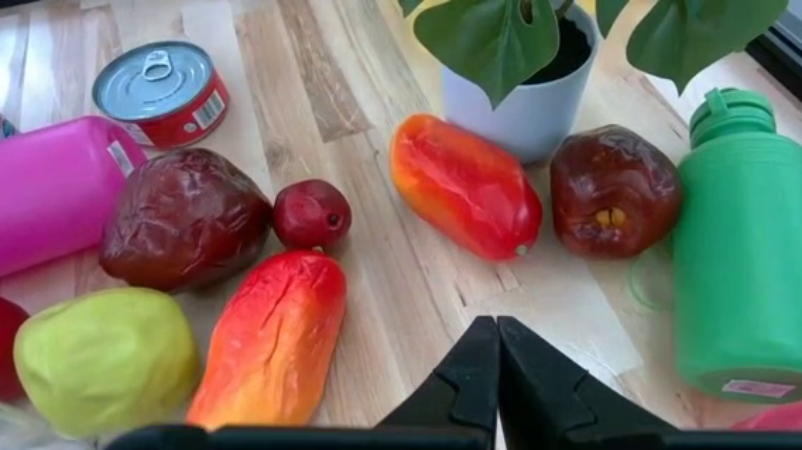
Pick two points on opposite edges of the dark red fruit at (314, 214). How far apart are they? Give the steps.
Actual size ≈ 4.3 cm
Opposite edges: (274, 214), (350, 214)
Size in the image = 350 - 274 = 76 px
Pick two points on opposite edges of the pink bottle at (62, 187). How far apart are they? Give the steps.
Actual size ≈ 7.2 cm
Opposite edges: (43, 128), (83, 247)
Size in the image = √((83 - 43)² + (247 - 128)²) = 126 px
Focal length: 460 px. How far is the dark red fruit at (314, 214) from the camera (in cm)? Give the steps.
Distance = focal length · actual size / size in the image = 460 · 4.3 / 76 = 26.0 cm
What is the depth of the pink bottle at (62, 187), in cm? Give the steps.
Distance = focal length · actual size / size in the image = 460 · 7.2 / 126 = 26.3 cm
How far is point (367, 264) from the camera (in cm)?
29.5
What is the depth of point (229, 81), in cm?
38.3
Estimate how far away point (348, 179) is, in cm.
32.9
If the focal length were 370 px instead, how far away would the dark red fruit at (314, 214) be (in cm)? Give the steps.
Distance = focal length · actual size / size in the image = 370 · 4.3 / 76 = 20.9 cm
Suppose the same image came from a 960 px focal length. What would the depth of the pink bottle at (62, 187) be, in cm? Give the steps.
Distance = focal length · actual size / size in the image = 960 · 7.2 / 126 = 54.9 cm
